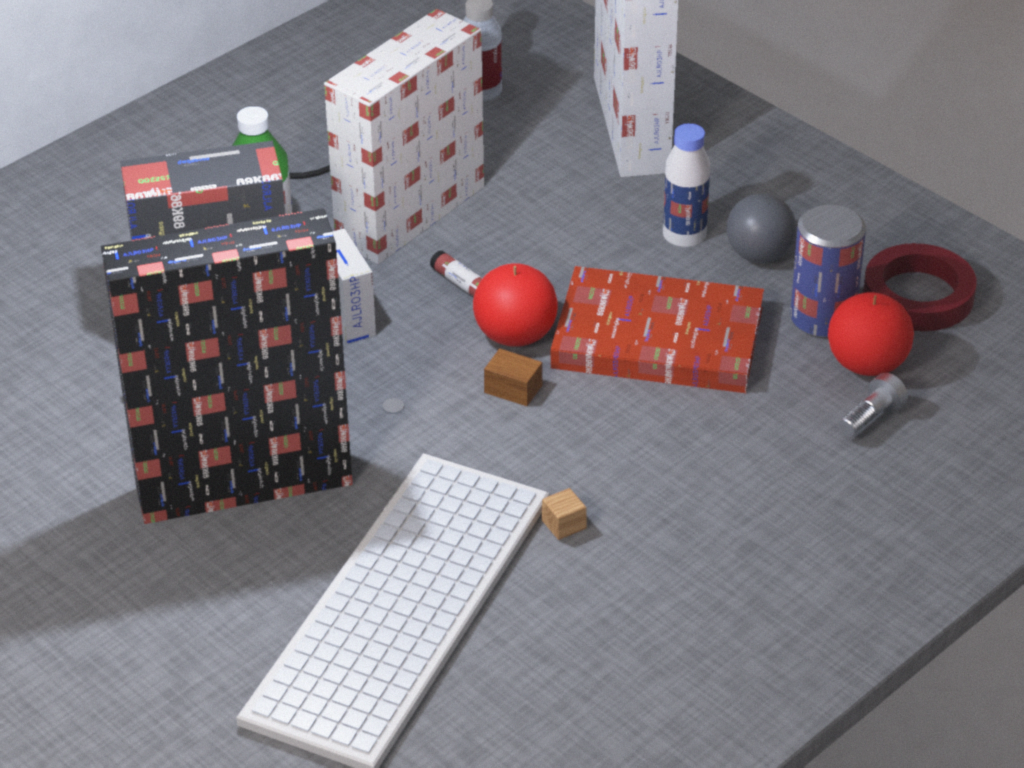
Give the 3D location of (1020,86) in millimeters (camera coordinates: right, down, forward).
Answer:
(794, -465, 3927)

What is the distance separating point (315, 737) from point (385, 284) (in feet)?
2.023

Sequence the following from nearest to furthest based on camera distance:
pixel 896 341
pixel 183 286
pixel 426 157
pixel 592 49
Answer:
pixel 183 286 → pixel 896 341 → pixel 426 157 → pixel 592 49

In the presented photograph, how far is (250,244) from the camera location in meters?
2.158

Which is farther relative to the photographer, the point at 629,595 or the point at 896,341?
the point at 896,341

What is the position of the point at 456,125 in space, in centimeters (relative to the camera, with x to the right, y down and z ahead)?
(-5.7, -26.8, 260.2)

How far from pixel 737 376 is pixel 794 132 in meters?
0.439

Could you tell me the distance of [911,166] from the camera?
12.378 feet

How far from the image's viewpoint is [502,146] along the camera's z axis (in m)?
2.751

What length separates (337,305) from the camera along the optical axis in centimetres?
220.6

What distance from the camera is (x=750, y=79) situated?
3946mm

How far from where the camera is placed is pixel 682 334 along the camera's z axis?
8.114 feet

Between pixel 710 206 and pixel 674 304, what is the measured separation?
0.200m

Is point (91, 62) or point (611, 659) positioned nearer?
point (611, 659)

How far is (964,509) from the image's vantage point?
91.42 inches

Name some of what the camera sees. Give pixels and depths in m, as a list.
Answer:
- coin [393,406]: 2.431 m
- book [658,329]: 2.479 m

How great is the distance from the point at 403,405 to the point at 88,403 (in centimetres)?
30.6

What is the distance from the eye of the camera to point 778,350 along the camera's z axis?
2.492 meters
